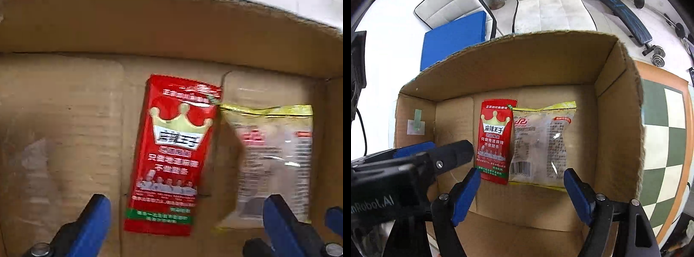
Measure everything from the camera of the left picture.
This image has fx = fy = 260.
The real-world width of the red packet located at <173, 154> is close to 5.5 cm.
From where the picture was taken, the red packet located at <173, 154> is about 20.4 cm away.
